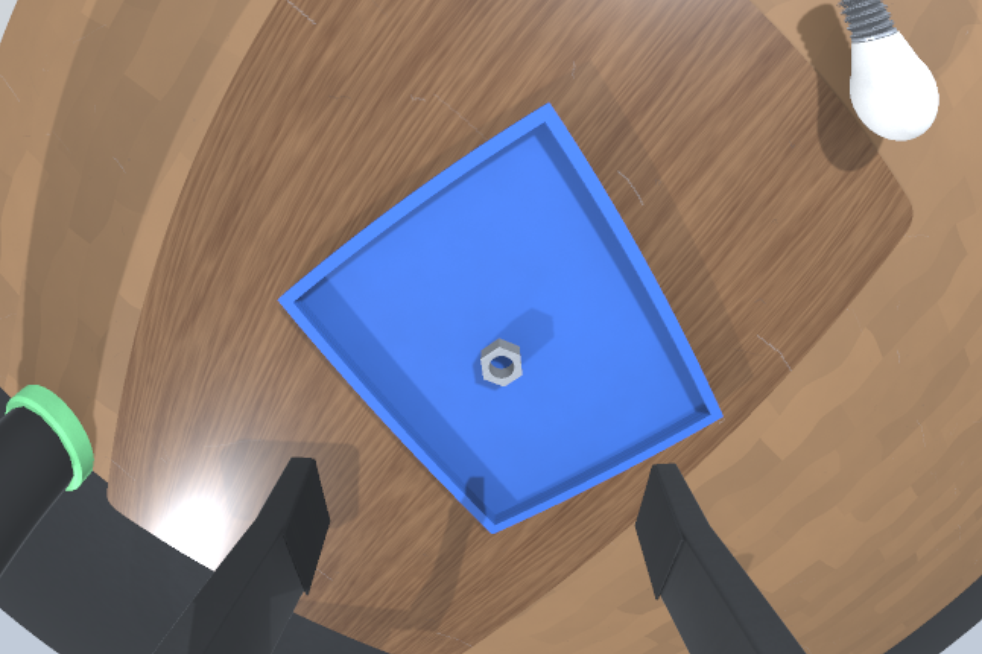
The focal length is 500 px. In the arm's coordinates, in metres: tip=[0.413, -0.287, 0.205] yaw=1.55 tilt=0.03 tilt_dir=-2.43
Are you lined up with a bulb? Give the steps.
Bulb: pixel (885, 69)
Spot straight below the gripper: (490, 315)
Error right in the image ≈ 0.170 m
Error up in the image ≈ 0.144 m
Image right, in the arm's axes = (cos(yaw), sin(yaw)) = (cos(1.55), sin(1.55)) = (0.021, 1.000)
Image up, in the arm's axes = (-sin(yaw), cos(yaw)) = (-1.000, 0.021)
Move = error right * image right + error up * image up = 0.170 * (0.021, 1.000) + 0.144 * (-1.000, 0.021) = (-0.140, 0.173) m
New position = tip + move = (0.413, -0.287) + (-0.140, 0.173) = (0.273, -0.114) m
Length of the move = sqrt((-0.140)^2 + 0.173^2) = 0.223 m
Lined up (within 0.02 m)? 0.223 >= 0.02, so no
